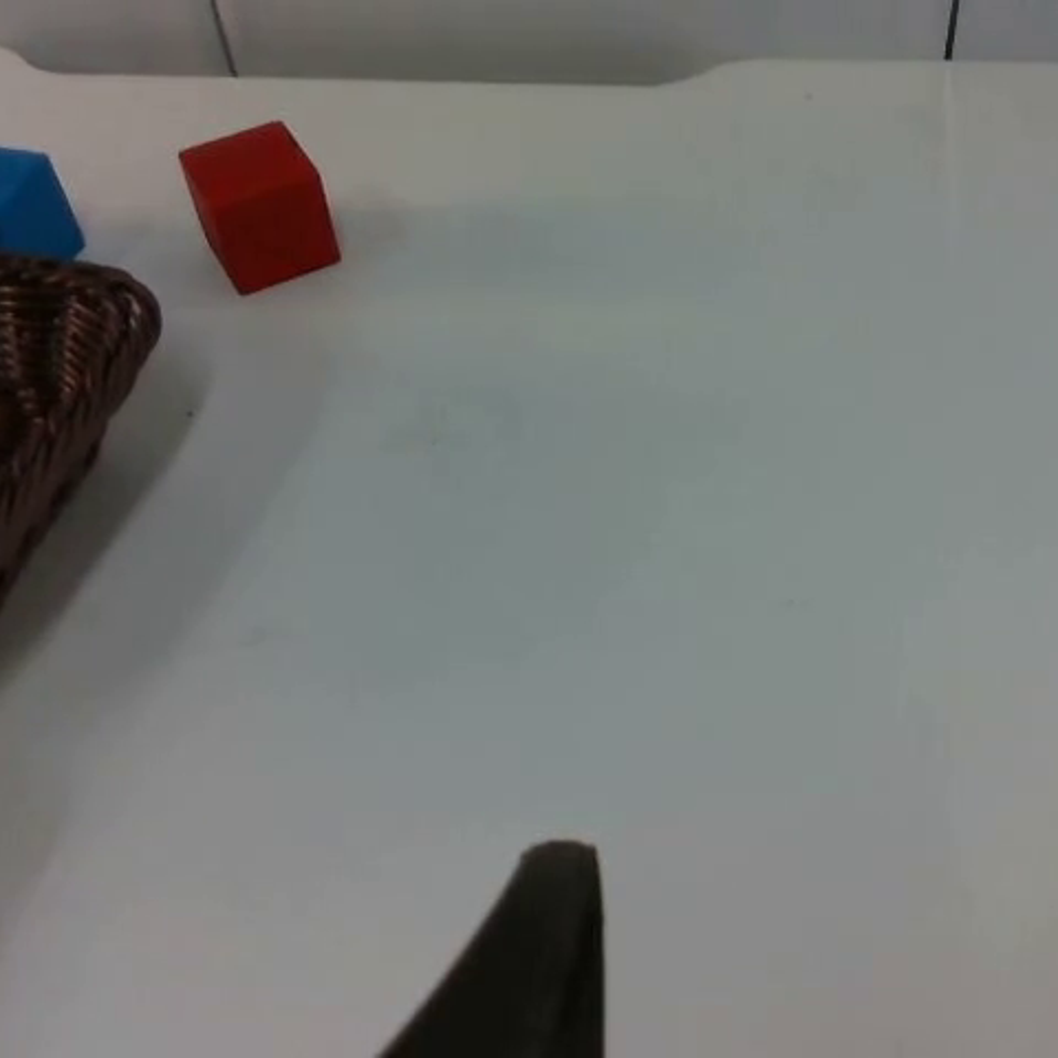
Prompt: How much jaw opening does the red cube at column 256, row 188 require, in m? Format: JSON
Response: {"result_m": 0.054}

